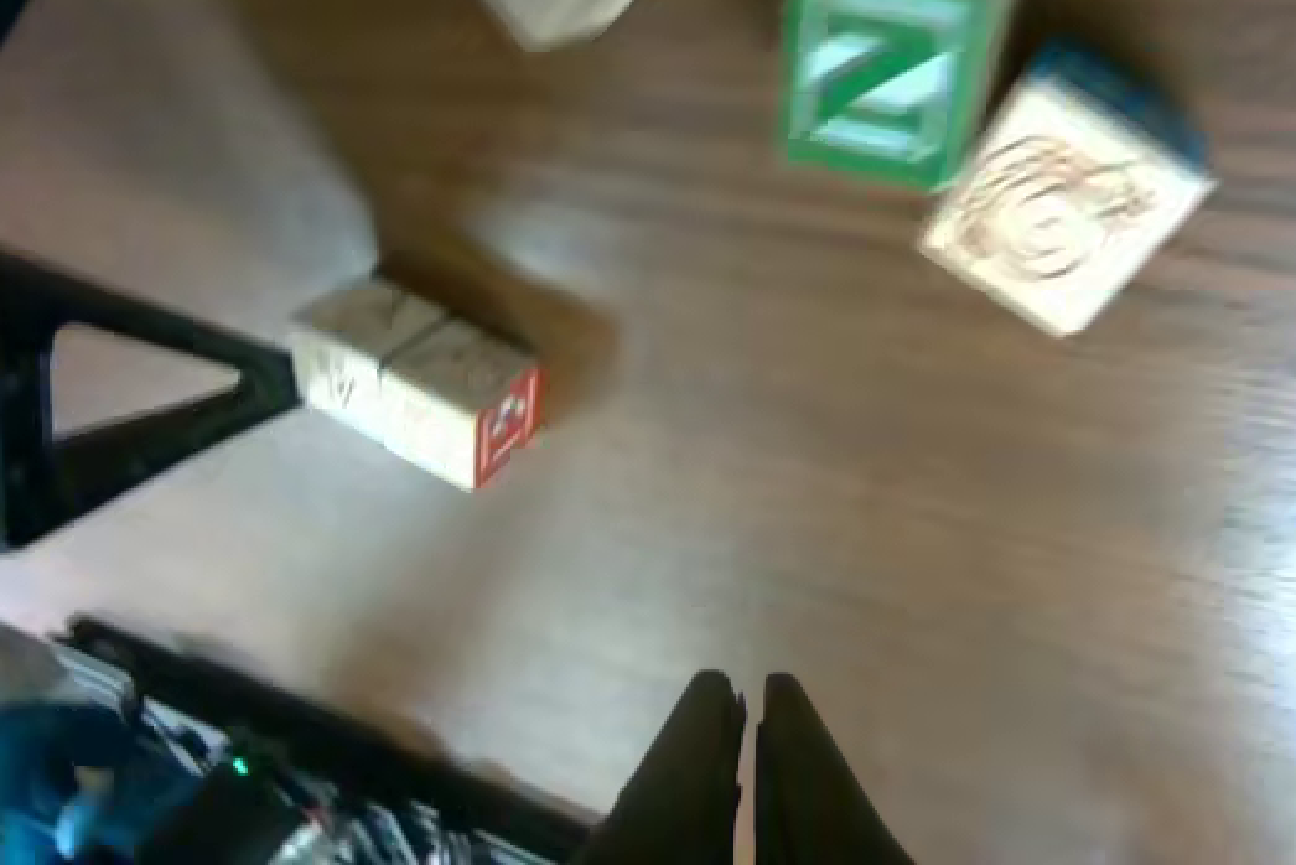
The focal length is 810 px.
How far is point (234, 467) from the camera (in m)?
0.331
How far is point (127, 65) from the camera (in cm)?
23.2
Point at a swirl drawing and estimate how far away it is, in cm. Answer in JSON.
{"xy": [1061, 197], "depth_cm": 13.1}
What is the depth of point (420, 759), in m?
0.417
